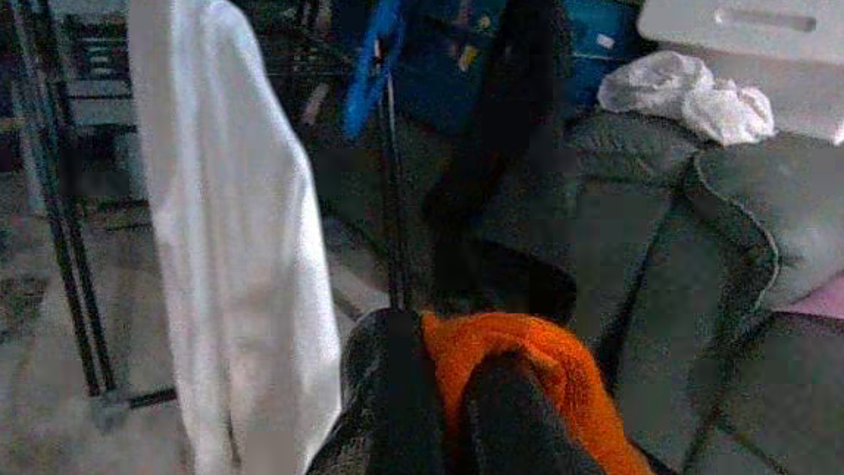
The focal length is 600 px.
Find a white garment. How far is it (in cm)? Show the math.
Pixel: (668, 84)
Endpoints: (612, 72), (772, 120)
Size in pixels = sqrt((772 - 612)^2 + (120 - 72)^2) = 167 px
Real size ≈ 23.6 cm
Distance from the camera = focal length * real size / size in pixels = 600 * 23.6 / 167 = 84.8 cm
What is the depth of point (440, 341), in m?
0.079
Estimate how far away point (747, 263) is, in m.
0.783
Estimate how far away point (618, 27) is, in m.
0.956
